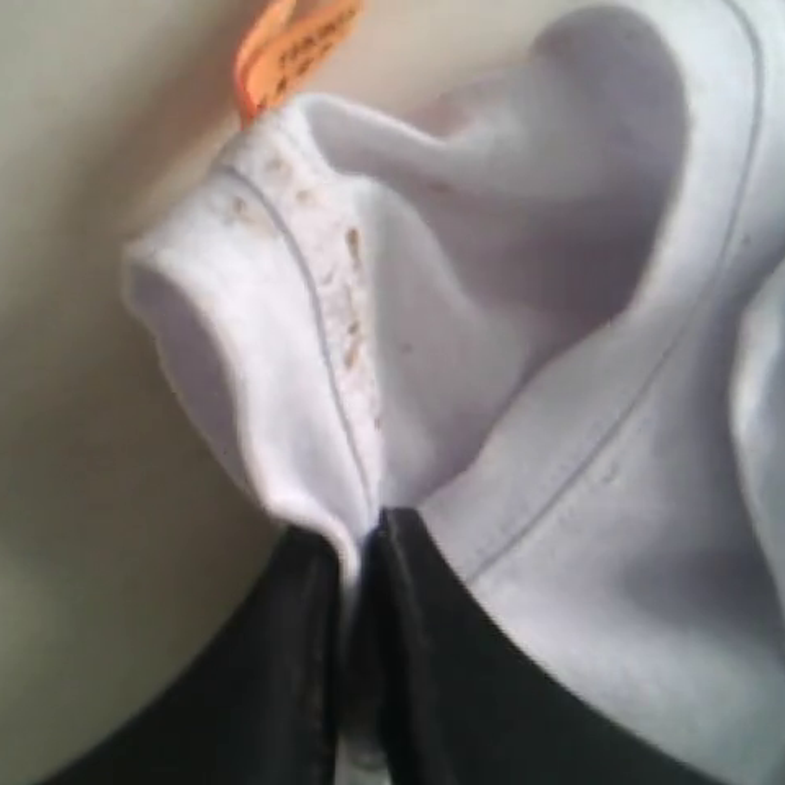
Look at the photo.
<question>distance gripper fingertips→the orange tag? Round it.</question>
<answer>Approx. 8 cm</answer>
